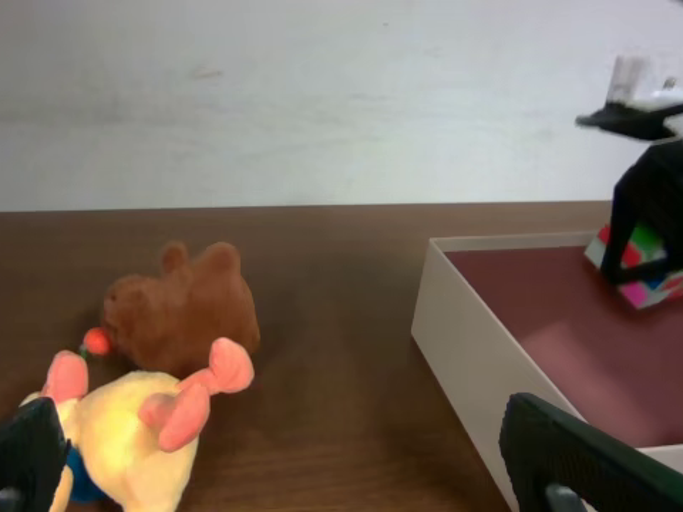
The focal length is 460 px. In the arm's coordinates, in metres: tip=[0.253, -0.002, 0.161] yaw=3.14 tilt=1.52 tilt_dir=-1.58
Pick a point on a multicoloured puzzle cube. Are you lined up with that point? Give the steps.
Multicoloured puzzle cube: at (645, 293)
Going straight down, the gripper lands: below the picture
Offset right in the picture ≈ 0.248 m
Offset up in the picture ≈ 0.195 m
Picture right, in the arm's axes = (cos(yaw), sin(yaw)) = (cos(3.14), sin(3.14)) = (-1.000, 0.002)
Picture up, in the arm's axes = (-sin(yaw), cos(yaw)) = (-0.002, -1.000)
Move = offset right × picture right + offset up × picture up = 0.248 × (-1.000, 0.002) + 0.195 × (-0.002, -1.000) = (-0.248, -0.195) m
New position = tip + move = (0.253, -0.002) + (-0.248, -0.195) = (0.005, -0.197) m
Distance to move = √((-0.248)² + (-0.195)²) = 0.315 m
Lined up (within 0.02 m)? 0.315 ≥ 0.02, so no
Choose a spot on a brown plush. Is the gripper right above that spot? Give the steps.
Brown plush: at (174, 312)
Going straight down, the gripper lands: below the picture
Offset right in the picture ≈ -0.075 m
Offset up in the picture ≈ 0.197 m
Picture right, in the arm's axes = (cos(yaw), sin(yaw)) = (cos(3.14), sin(3.14)) = (-1.000, 0.002)
Picture up, in the arm's axes = (-sin(yaw), cos(yaw)) = (-0.002, -1.000)
Move = offset right × picture right + offset up × picture up = -0.075 × (-1.000, 0.002) + 0.197 × (-0.002, -1.000) = (0.075, -0.197) m
New position = tip + move = (0.253, -0.002) + (0.075, -0.197) = (0.328, -0.199) m
Distance to move = √(0.075² + (-0.197)²) = 0.211 m
Lined up (within 0.02 m)? 0.211 ≥ 0.02, so no
